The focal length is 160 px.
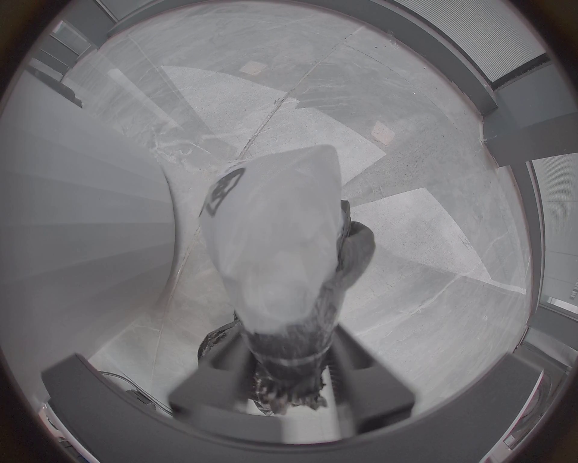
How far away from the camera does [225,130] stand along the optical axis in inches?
6.18

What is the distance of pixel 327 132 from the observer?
0.163 metres
